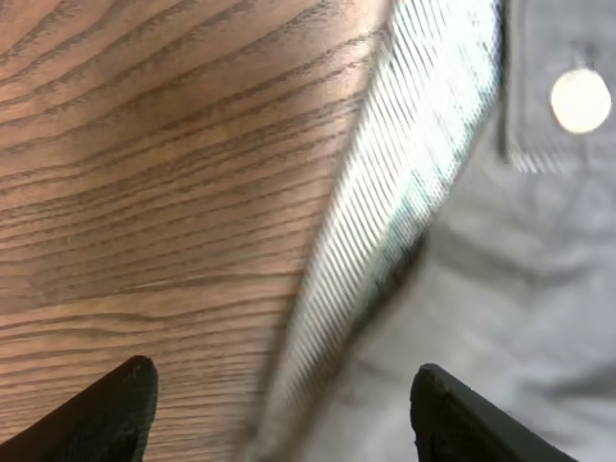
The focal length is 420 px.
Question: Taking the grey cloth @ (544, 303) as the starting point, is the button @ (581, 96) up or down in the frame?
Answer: Up.

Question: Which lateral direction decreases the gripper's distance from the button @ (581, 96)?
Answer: Right.

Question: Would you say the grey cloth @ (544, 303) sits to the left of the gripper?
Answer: No.

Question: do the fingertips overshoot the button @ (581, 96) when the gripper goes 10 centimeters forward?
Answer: Yes.

